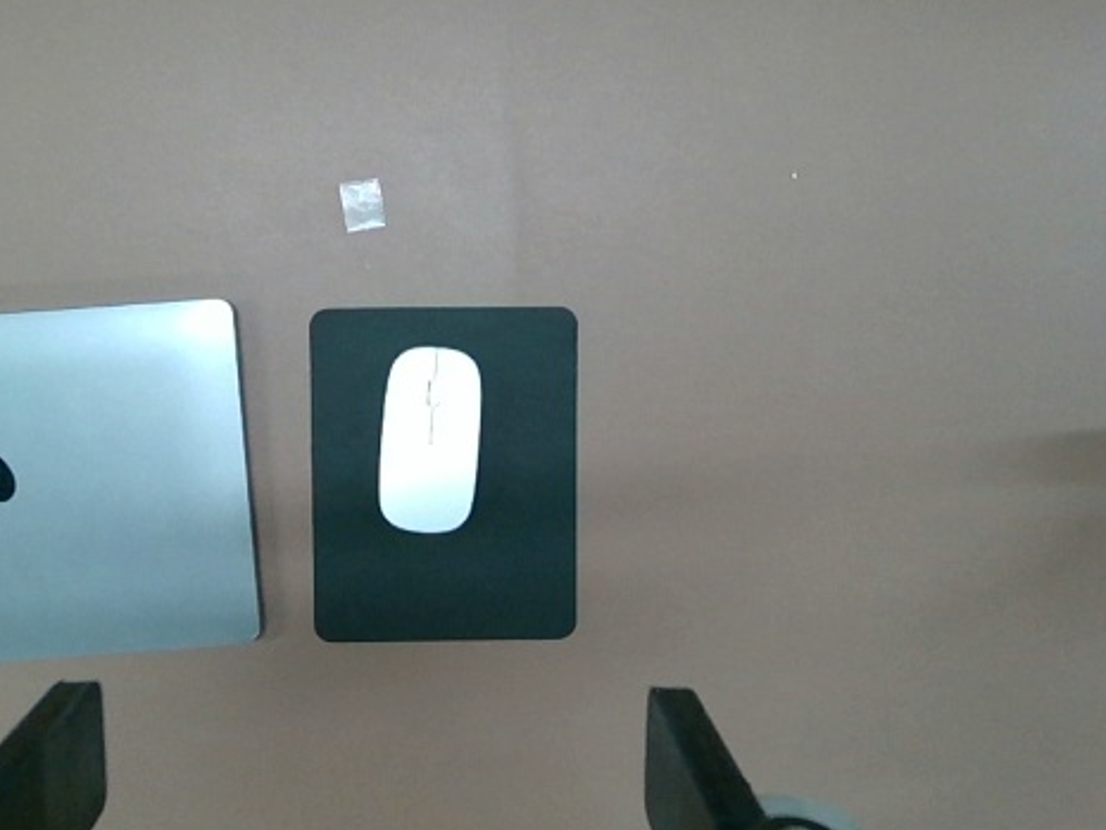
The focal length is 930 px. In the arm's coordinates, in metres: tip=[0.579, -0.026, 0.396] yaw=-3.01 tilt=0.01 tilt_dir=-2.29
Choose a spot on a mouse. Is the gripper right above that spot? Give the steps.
Mouse: at (431, 410)
Spot straight below the gripper: (412, 414)
Error right in the picture ~ 0.011 m
Error up in the picture ~ 0.003 m
Picture right, in the arm's axes = (cos(yaw), sin(yaw)) = (cos(-3.01), sin(-3.01)) = (-0.991, -0.131)
Picture up, in the arm's axes = (-sin(yaw), cos(yaw)) = (0.131, -0.991)
Move = error right * picture right + error up * picture up = 0.011 * (-0.991, -0.131) + 0.003 * (0.131, -0.991) = (-0.011, -0.004) m
New position = tip + move = (0.579, -0.026) + (-0.011, -0.004) = (0.568, -0.030) m
Length of the move = sqrt((-0.011)**2 + (-0.004)**2) = 0.012 m
Lined up (within 0.02 m)? 0.012 < 0.02, so yes
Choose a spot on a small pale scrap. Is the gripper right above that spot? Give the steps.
Small pale scrap: at (362, 200)
Spot straight below the gripper: (412, 414)
Error right in the picture ~ -0.028 m
Error up in the picture ~ 0.128 m
Picture right, in the arm's axes = (cos(yaw), sin(yaw)) = (cos(-3.01), sin(-3.01)) = (-0.991, -0.131)
Picture up, in the arm's axes = (-sin(yaw), cos(yaw)) = (0.131, -0.991)
Move = error right * picture right + error up * picture up = -0.028 * (-0.991, -0.131) + 0.128 * (0.131, -0.991) = (0.045, -0.123) m
New position = tip + move = (0.579, -0.026) + (0.045, -0.123) = (0.624, -0.149) m
Length of the move = sqrt(0.045**2 + (-0.123)**2) = 0.131 m
Lined up (within 0.02 m)? 0.131 >= 0.02, so no
